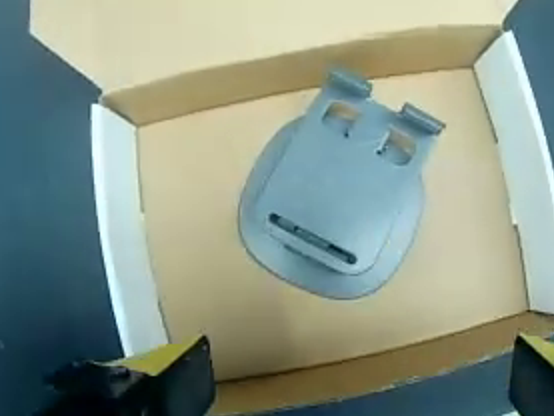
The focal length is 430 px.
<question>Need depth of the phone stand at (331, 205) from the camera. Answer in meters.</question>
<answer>0.194 meters</answer>
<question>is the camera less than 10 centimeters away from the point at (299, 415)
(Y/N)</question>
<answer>N</answer>
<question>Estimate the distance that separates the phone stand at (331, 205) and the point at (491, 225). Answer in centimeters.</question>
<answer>8.6 centimeters</answer>
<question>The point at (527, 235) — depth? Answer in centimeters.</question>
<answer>18.9 centimeters</answer>
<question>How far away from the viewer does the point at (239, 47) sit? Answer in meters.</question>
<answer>0.179 meters</answer>
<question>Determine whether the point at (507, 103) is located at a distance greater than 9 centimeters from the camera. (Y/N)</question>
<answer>Y</answer>
